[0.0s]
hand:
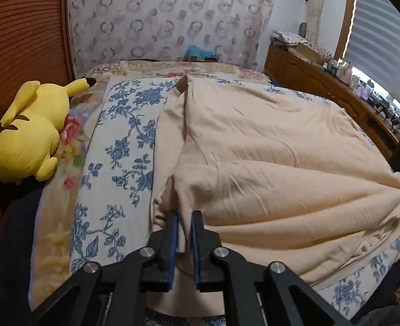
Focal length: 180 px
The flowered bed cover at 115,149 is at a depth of nineteen centimetres.
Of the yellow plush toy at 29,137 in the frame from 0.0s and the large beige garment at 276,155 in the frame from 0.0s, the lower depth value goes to the large beige garment.
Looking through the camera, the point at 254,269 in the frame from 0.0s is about seven centimetres away.
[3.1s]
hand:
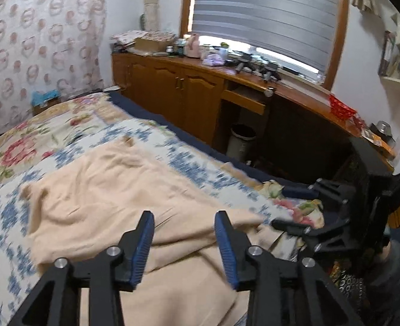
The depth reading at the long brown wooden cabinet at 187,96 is one hundred forty-one centimetres.
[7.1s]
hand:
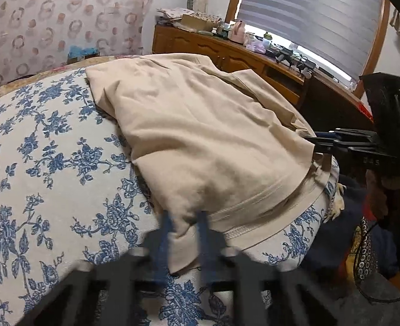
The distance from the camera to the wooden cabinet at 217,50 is one hundred thirty-four centimetres.
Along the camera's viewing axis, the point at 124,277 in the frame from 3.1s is six centimetres out.
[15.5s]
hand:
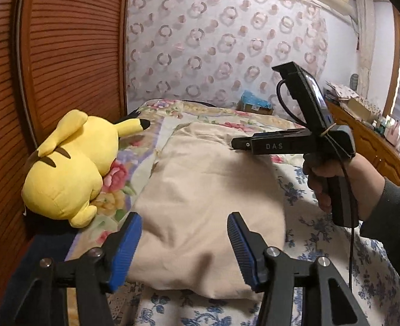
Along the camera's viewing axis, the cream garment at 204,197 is eighteen centimetres out.
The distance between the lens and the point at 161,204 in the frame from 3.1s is twenty-six centimetres.
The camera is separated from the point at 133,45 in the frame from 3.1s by one hundred fifty-one centimetres.
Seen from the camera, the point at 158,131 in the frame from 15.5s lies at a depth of eighty-four centimetres.
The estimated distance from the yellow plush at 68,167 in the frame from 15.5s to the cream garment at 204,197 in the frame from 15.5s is thirty-eight centimetres.
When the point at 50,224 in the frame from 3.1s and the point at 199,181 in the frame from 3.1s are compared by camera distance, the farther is the point at 199,181 in the frame from 3.1s.
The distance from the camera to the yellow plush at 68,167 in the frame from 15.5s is thirty-seven centimetres.
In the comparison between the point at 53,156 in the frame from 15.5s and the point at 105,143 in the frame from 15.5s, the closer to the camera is the point at 53,156 in the frame from 15.5s.
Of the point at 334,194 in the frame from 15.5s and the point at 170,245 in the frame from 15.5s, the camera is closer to the point at 170,245 in the frame from 15.5s.
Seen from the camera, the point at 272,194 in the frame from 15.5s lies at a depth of nineteen centimetres.
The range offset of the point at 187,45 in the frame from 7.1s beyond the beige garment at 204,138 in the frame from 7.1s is one hundred thirty-eight centimetres.
